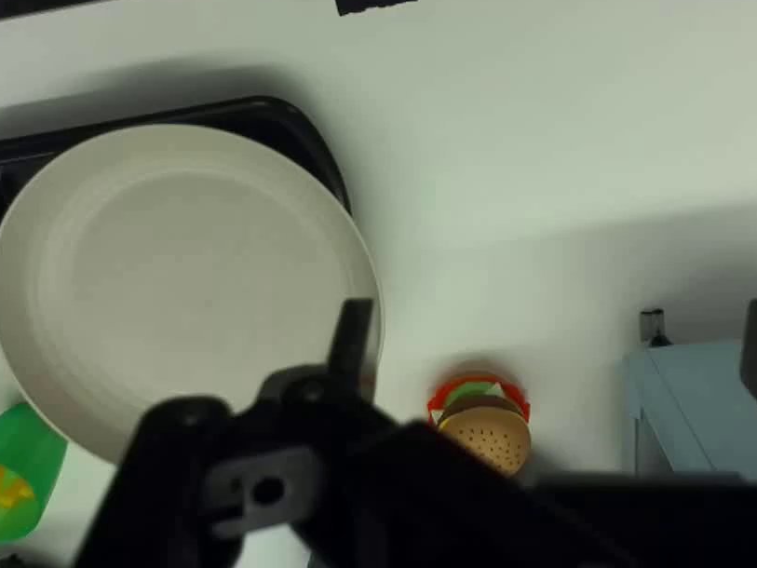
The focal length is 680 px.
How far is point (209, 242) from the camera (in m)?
0.458
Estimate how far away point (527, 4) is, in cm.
41.8
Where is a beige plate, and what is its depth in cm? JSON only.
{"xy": [179, 257], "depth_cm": 46.2}
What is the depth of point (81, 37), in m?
0.420
